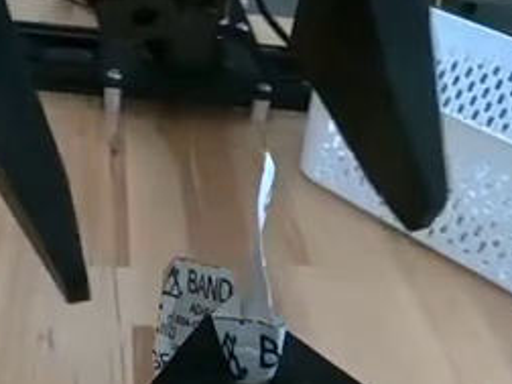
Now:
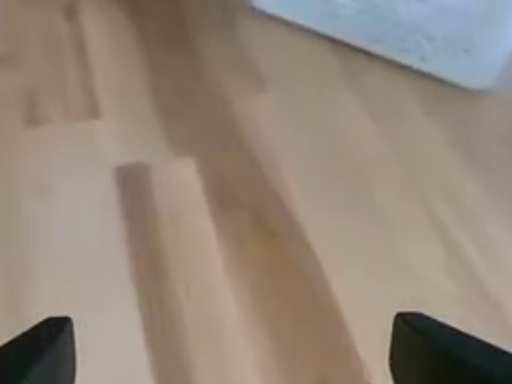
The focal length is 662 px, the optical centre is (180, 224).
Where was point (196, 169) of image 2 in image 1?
hidden
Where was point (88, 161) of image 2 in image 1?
[106, 313]
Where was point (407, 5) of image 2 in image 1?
[474, 204]
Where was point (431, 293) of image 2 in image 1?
out of view
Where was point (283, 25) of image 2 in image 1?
[334, 199]
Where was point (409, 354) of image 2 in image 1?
on the gripper
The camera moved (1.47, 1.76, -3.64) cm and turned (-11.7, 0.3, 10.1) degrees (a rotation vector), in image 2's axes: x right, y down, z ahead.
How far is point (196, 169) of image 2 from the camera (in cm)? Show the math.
In image 1: hidden, so can't triangulate
Depth by eye ≈ 35.2 cm
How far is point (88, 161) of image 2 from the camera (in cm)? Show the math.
In image 1: (106, 313)
Lens distortion: small
Without the rotation = (106, 313) rotated by (11.7, -0.3, -10.1) degrees = (108, 190)
Disparity in y = 190 - 161 = 29 px
Pixels from centre = 190 - 224 = -34 px
Depth = (focal length * move down - pixels from centre * move ahead) / disparity = (662 * 1.76 - (-34) * (-3.64)) / 29 = (1165.12 - 123.76) / 29 = 1041.36 / 29 = 35.9 cm
